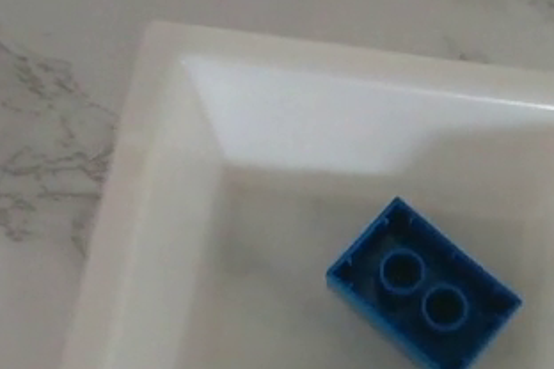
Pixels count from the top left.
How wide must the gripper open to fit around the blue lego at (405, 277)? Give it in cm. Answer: 3 cm
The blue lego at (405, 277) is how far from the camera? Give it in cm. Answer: 20 cm
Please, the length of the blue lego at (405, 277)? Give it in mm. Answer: 47 mm
